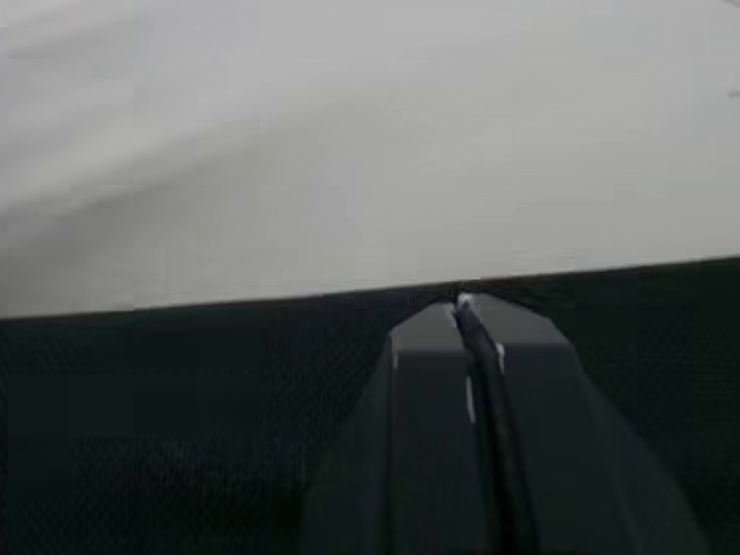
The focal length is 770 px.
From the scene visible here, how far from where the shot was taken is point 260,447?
0.11m

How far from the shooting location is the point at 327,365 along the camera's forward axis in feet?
0.37

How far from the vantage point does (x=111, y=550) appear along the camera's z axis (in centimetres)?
9.7

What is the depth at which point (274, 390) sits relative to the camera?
114mm

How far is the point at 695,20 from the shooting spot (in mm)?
197

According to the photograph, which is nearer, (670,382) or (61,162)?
(670,382)

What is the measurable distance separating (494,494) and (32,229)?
128mm

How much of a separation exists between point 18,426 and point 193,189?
6.8cm

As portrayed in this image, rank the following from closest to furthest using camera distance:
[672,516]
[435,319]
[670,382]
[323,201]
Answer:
[672,516] < [435,319] < [670,382] < [323,201]

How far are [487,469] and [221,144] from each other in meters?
0.13

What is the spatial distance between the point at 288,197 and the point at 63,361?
0.182 ft

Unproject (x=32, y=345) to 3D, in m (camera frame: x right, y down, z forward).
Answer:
(-0.055, 0.011, 0.126)

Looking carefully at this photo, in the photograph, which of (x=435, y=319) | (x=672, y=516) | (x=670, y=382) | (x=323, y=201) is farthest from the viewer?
(x=323, y=201)

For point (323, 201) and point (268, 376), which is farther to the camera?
point (323, 201)

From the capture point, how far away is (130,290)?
5.39 inches

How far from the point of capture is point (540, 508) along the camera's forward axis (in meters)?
0.06

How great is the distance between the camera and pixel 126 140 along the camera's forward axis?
18.2 cm

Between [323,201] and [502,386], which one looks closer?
[502,386]

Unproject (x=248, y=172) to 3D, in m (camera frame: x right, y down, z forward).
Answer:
(-0.026, -0.023, 0.167)

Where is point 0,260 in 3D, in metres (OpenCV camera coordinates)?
(-0.072, -0.003, 0.152)

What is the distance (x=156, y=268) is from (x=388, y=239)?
43 millimetres

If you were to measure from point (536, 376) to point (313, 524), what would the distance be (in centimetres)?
2.4

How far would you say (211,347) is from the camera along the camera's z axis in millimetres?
121
